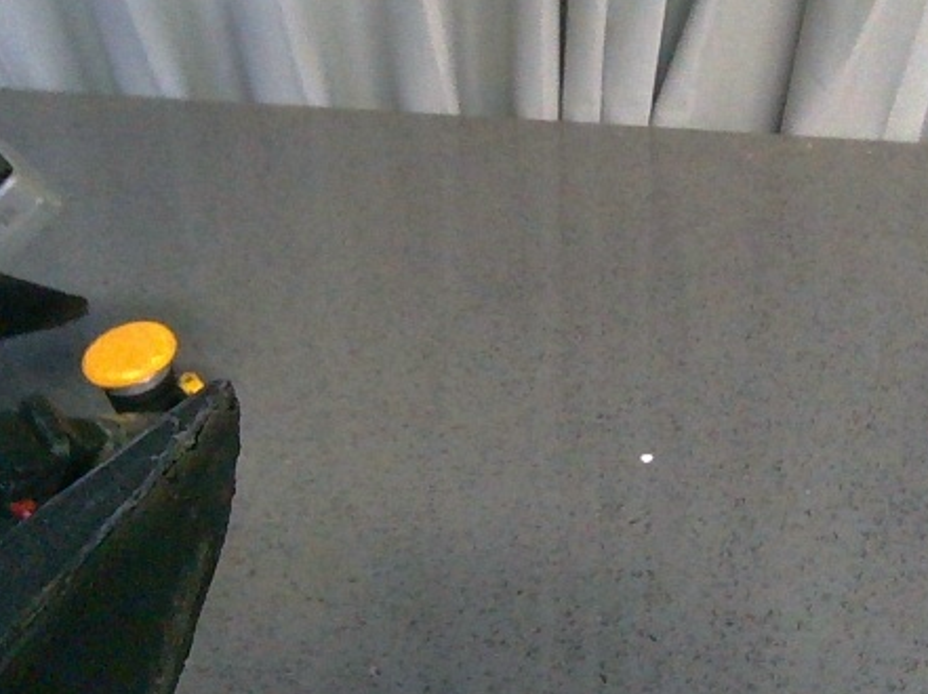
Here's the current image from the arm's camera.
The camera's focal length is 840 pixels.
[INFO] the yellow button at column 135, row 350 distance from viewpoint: 0.36 metres
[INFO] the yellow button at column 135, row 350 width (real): 0.04 metres
